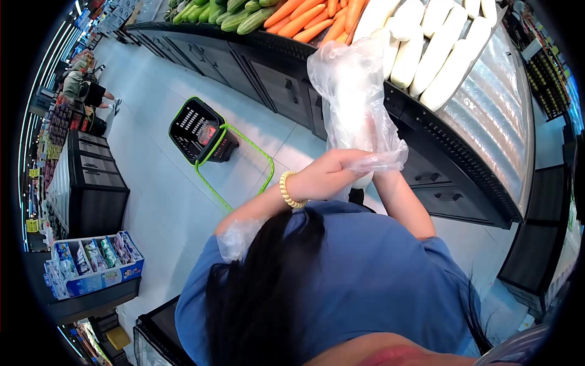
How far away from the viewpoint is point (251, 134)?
1507 millimetres

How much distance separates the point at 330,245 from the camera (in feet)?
0.710

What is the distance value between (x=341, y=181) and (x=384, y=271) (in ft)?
0.406

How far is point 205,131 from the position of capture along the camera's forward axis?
4.578ft

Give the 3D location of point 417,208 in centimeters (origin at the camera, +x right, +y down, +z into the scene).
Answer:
(23.1, 6.1, 31.9)

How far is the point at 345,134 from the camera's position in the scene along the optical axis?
27.1 cm

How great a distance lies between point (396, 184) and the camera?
329 millimetres

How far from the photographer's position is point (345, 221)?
0.877ft

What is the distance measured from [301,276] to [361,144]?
0.645ft

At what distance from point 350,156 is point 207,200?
1.596 metres

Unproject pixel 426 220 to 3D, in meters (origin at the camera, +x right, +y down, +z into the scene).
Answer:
(0.258, 0.088, 0.317)

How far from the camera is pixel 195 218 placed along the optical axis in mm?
1593

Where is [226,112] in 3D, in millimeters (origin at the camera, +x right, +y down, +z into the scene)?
(-691, -593, 1548)

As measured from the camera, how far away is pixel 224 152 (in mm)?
1344

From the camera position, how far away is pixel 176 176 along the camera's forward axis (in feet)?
5.111
